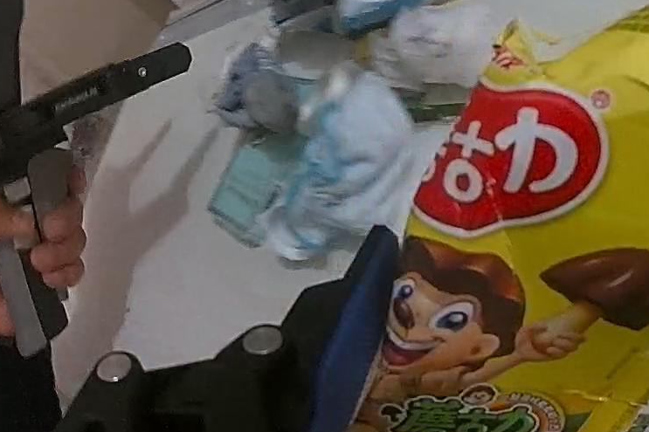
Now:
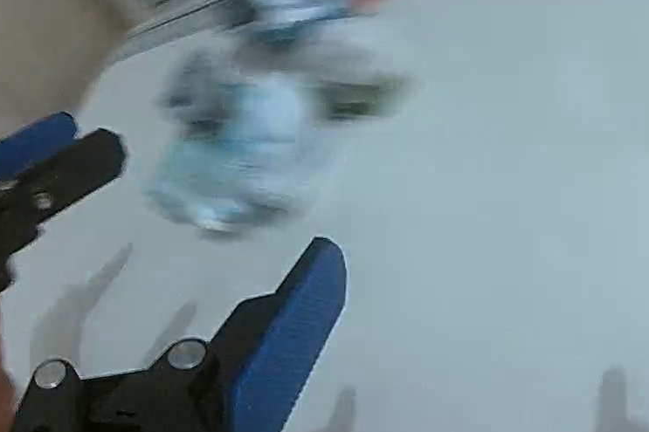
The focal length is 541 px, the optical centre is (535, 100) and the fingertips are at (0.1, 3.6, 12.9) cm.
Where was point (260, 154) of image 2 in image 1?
[345, 179]
